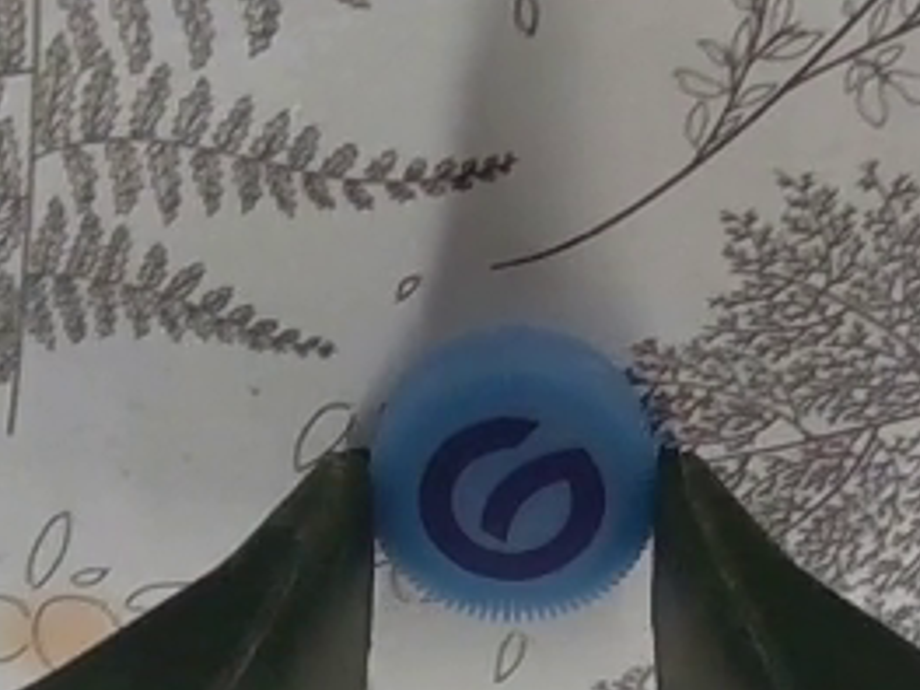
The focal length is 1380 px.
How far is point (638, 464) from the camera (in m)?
0.141
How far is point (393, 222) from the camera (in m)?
0.141
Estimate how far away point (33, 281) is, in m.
0.144
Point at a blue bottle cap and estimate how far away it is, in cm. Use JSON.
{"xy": [515, 450], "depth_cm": 13.9}
